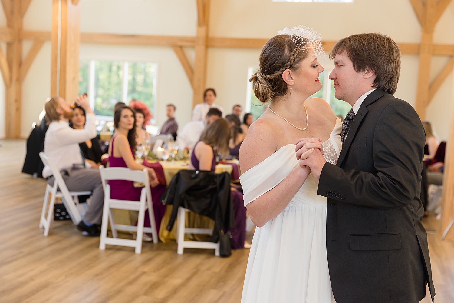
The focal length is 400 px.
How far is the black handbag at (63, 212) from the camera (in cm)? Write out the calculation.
Endpoints: (54, 218), (71, 218)
Real size ≈ 20.8 cm
Apparent size = 71 - 54 = 17 px
Depth = focal length * real size / apparent size = 400 * 20.8 / 17 = 489.4 cm
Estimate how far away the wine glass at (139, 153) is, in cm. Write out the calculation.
Endpoints: (138, 145), (140, 163)
Real size ≈ 22.9 cm
Apparent size = sqrt((140 - 138)^2 + (163 - 145)^2) = 18 px
Depth = focal length * real size / apparent size = 400 * 22.9 / 18 = 508.9 cm
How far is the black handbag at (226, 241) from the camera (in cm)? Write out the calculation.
Endpoints: (222, 229), (223, 256)
Real size ≈ 27.5 cm
Apparent size = sqrt((223 - 222)^2 + (256 - 229)^2) = 27 px
Depth = focal length * real size / apparent size = 400 * 27.5 / 27 = 407.4 cm
